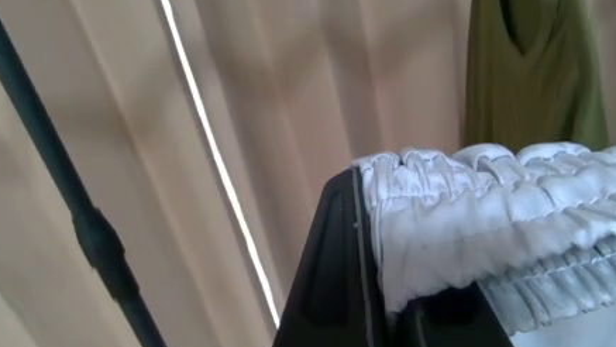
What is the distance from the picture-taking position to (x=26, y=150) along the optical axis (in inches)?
21.02

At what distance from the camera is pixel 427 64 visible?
0.583 meters

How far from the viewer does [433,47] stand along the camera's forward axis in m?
0.575

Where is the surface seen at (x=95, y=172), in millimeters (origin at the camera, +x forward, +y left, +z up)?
(558, 250, 0)

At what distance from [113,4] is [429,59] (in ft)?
1.186

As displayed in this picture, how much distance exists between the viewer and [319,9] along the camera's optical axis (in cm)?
52.8

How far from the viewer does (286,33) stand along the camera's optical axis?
0.531 meters

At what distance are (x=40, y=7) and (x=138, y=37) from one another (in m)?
0.093

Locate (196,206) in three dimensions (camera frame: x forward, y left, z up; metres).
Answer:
(0.586, 0.139, -0.042)

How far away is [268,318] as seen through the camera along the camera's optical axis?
2.246 feet

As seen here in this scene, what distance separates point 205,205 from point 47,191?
181 millimetres

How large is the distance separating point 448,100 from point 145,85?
0.374 metres

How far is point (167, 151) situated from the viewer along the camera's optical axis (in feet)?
1.809

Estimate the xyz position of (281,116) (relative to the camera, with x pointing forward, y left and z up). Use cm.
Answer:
(56.5, 3.1, 6.9)

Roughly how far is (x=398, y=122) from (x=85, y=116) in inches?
14.64

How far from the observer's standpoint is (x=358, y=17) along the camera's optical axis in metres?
0.542

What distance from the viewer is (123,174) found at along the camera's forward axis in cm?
55.8

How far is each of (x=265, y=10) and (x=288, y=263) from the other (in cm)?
33.9
